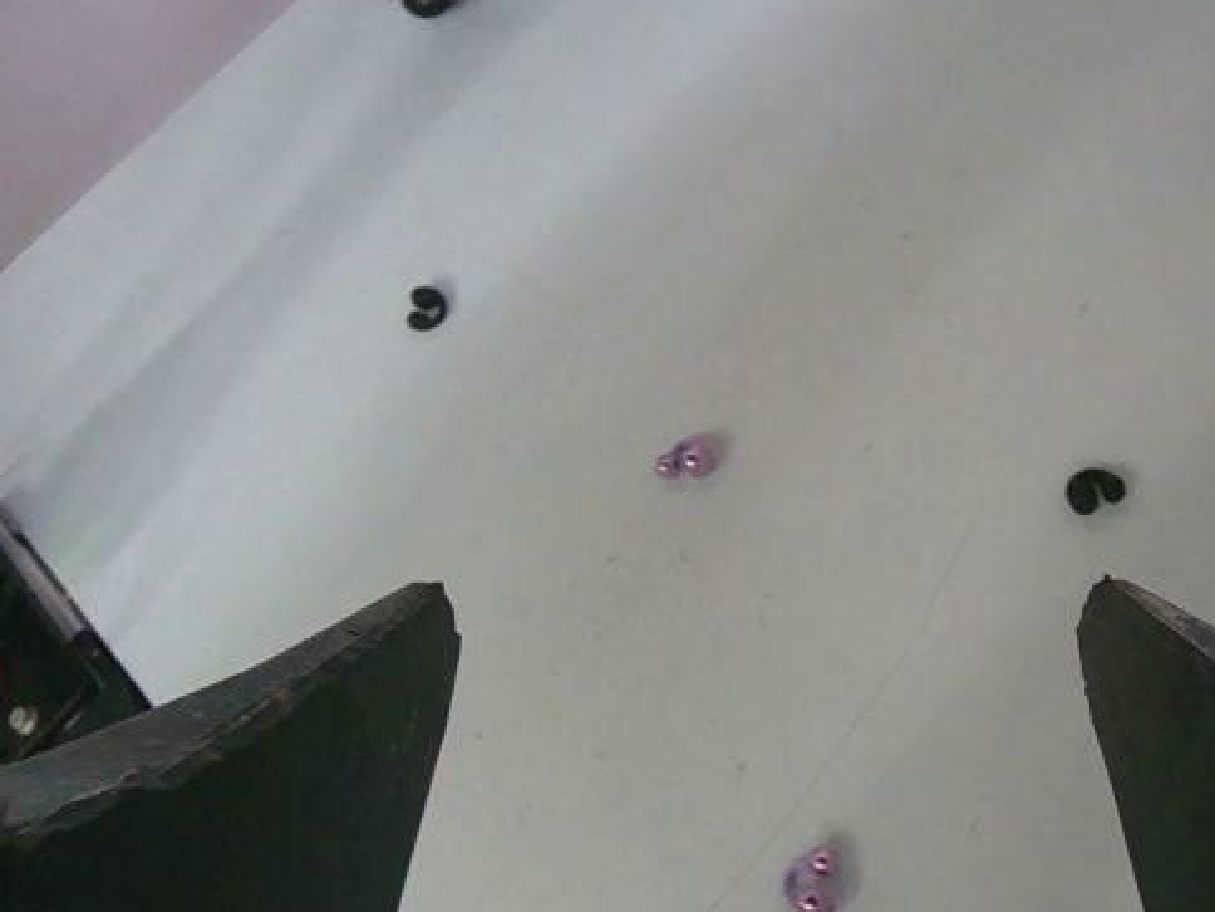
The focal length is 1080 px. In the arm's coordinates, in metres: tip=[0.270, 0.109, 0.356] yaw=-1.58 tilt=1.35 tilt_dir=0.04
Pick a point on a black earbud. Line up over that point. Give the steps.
Black earbud: pixel (1093, 488)
Going straight down, the gripper lands at: (941, 879)
Gap right in the picture ≈ 0.081 m
Gap up in the picture ≈ 0.169 m
Picture right, in the arm's axes = (cos(yaw), sin(yaw)) = (cos(-1.58), sin(-1.58)) = (-0.009, -1.000)
Picture up, in the arm's axes = (-sin(yaw), cos(yaw)) = (1.000, -0.009)
Move = gap right · picture right + gap up · picture up = 0.081 · (-0.009, -1.000) + 0.169 · (1.000, -0.009) = (0.168, -0.083) m
Target = tip + move = (0.270, 0.109) + (0.168, -0.083) = (0.438, 0.026) m
Length of the move = √(0.168² + (-0.083)²) = 0.187 m
Lined up already (within 0.02 m)? 0.187 ≥ 0.02, so no
